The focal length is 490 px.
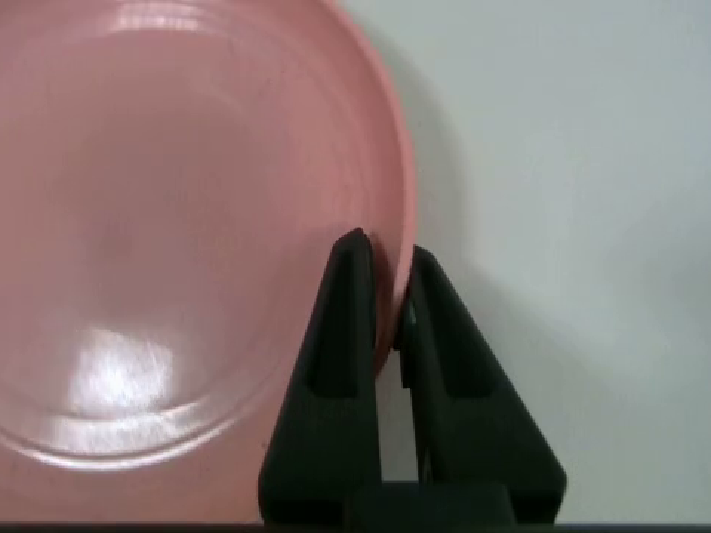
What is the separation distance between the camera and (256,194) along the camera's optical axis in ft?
0.503

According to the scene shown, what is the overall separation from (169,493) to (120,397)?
32 millimetres

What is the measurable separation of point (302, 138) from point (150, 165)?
0.053 meters

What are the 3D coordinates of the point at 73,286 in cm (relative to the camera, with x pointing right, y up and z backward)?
(-9.0, -0.7, -15.2)

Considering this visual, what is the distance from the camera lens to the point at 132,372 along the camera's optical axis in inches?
5.70

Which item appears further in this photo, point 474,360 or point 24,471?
point 24,471

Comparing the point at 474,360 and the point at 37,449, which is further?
the point at 37,449

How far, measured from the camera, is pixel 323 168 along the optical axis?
0.481ft

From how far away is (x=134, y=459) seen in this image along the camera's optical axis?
140mm

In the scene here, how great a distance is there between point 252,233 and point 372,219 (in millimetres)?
41

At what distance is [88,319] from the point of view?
14.9 centimetres

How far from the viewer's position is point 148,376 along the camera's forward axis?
14.4 cm

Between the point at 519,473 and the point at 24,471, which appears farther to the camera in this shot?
the point at 24,471

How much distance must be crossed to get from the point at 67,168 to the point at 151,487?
0.107 metres

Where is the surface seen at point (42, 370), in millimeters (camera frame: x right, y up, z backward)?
(-97, -33, -148)

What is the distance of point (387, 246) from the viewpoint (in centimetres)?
12.3

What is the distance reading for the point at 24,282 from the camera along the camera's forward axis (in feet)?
0.509

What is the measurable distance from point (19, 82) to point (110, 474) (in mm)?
139

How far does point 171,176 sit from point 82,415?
0.079 metres

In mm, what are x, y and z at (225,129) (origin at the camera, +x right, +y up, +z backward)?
(-43, 45, -158)

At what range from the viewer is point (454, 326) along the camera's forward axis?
0.093m
